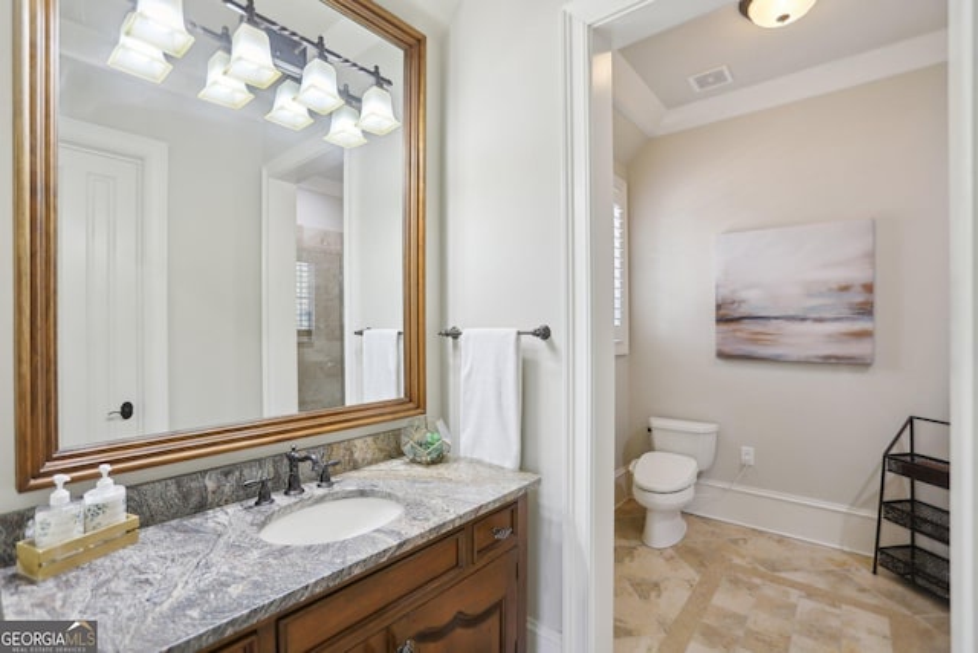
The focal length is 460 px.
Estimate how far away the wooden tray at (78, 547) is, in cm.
87.6
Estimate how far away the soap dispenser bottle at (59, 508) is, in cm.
87.7
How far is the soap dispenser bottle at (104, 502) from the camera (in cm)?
95.4
